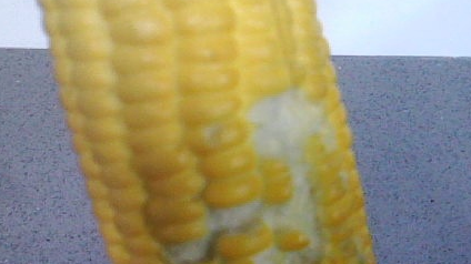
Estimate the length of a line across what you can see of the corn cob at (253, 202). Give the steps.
True size ≈ 4.2 cm
Edge pixels: (105, 241), (357, 175)
Size in the image = sqrt((357 - 105)^2 + (241 - 175)^2) = 260 px
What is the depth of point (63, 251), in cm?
44.5
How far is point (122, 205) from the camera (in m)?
0.08
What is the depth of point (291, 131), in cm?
8.0
